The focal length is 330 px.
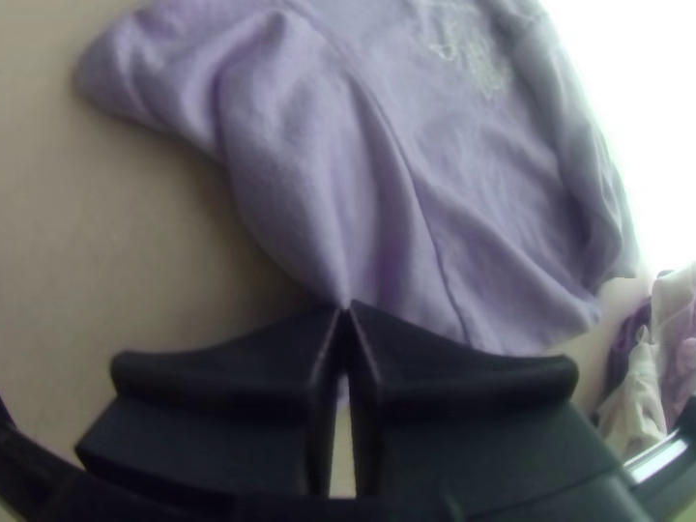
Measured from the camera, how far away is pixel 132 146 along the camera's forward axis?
94 mm

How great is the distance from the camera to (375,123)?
0.124m

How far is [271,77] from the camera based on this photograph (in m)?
0.103

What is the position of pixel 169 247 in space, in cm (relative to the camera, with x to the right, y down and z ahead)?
(-5.9, -0.3, 10.0)

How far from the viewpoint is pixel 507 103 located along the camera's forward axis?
17.3 centimetres

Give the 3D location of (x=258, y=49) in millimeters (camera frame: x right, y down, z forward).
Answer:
(-34, -79, 104)

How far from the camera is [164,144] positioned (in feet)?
0.326

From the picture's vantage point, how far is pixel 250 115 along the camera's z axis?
0.097m

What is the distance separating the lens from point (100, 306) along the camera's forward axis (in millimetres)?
87

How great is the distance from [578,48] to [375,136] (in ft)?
1.357

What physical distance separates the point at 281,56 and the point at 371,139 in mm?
48

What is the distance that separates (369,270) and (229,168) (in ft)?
0.200

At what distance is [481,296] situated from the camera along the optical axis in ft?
0.476

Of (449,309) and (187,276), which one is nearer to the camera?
(187,276)

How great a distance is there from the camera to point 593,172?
0.554ft

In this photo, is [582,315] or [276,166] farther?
[582,315]

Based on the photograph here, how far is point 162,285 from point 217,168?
0.045 metres

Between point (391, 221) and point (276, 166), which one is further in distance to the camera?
point (391, 221)

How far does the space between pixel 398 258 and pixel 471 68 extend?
13.2 cm

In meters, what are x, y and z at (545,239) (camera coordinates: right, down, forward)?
(0.118, -0.010, 0.173)

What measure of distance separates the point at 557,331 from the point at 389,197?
13.4 centimetres
